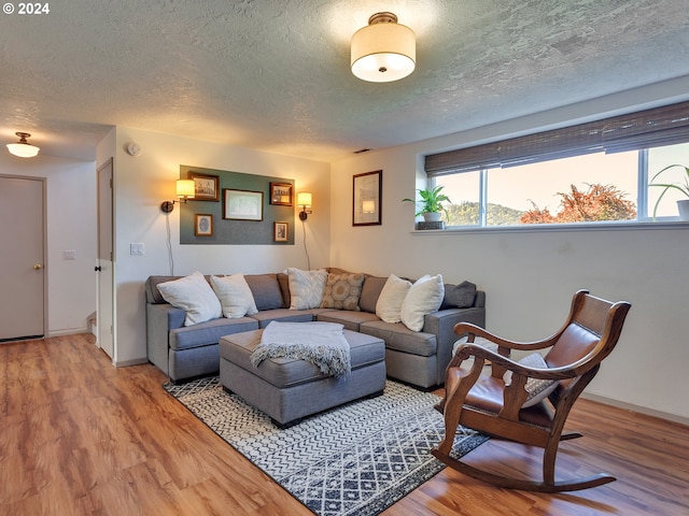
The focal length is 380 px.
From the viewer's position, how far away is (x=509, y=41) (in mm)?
2082

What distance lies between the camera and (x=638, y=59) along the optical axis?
2293 millimetres

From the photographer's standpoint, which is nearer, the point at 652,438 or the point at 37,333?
the point at 652,438

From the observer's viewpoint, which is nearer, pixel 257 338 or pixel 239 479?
pixel 239 479

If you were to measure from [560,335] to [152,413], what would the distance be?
8.86 ft

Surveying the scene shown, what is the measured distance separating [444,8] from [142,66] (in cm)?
180

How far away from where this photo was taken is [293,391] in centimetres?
240

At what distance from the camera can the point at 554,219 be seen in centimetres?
333

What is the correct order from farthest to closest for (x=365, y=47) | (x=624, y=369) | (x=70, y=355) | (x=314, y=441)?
(x=70, y=355) → (x=624, y=369) → (x=314, y=441) → (x=365, y=47)

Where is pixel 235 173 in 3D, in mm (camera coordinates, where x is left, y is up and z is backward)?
(1239, 958, -4344)

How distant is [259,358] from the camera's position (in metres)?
2.48

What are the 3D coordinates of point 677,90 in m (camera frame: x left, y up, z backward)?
(-2.22, 1.11, -2.55)

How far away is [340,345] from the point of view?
265 cm

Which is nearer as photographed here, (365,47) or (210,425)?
(365,47)

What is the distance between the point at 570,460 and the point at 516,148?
8.36 feet

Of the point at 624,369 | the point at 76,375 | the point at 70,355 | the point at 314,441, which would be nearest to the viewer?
the point at 314,441

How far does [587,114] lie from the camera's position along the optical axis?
2934 millimetres

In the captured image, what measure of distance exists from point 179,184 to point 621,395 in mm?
4149

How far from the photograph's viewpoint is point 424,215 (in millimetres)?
4086

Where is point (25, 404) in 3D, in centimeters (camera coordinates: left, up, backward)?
(230, -106, -276)

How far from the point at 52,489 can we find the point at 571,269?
3.57 m

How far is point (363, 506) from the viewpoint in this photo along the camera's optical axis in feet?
5.56

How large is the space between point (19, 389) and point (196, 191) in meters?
2.26
